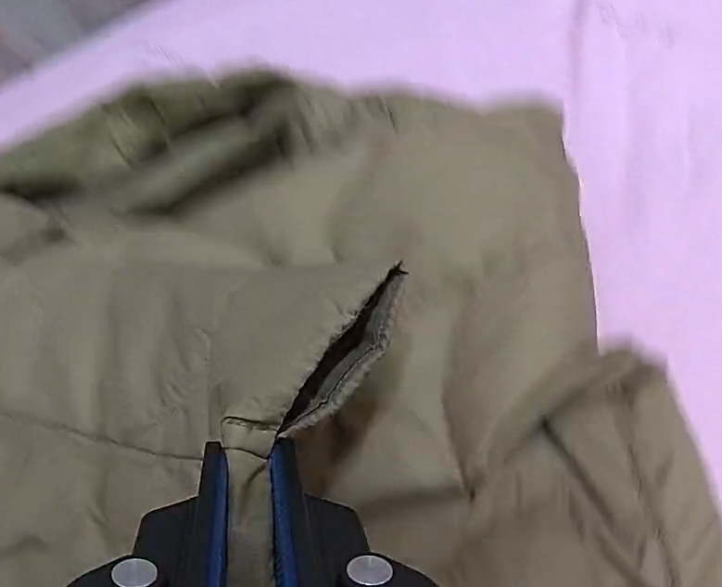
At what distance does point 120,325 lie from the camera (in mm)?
183

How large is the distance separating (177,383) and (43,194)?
22.8 cm

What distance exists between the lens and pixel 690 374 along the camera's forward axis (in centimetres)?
18.4

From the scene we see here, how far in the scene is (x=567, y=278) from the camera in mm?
176

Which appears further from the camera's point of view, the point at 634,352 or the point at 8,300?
the point at 8,300

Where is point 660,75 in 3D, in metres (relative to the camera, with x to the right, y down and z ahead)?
(0.188, -0.131, 0.300)

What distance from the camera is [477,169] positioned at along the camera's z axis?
0.713 feet

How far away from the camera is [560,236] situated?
0.18 metres

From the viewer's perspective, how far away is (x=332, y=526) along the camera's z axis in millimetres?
89

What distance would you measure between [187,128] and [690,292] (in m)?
0.25

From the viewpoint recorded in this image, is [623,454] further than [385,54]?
No

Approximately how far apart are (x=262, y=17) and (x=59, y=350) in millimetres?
345

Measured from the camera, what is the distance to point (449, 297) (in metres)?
0.19

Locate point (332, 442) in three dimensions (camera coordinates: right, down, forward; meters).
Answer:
(-0.007, 0.042, 0.160)

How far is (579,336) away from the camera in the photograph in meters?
0.17

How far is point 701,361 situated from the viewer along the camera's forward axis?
18.6 cm

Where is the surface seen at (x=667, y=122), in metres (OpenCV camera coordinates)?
(0.171, -0.092, 0.273)

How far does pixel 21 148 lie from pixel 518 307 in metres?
0.30

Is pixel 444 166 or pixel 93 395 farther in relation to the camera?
pixel 444 166

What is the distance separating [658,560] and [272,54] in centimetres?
38.2

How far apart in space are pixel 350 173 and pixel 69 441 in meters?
0.15

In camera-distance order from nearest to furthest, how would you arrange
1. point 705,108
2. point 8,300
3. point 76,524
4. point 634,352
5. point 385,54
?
1. point 76,524
2. point 634,352
3. point 8,300
4. point 705,108
5. point 385,54

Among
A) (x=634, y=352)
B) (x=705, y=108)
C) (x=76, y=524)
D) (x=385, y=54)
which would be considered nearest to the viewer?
(x=76, y=524)
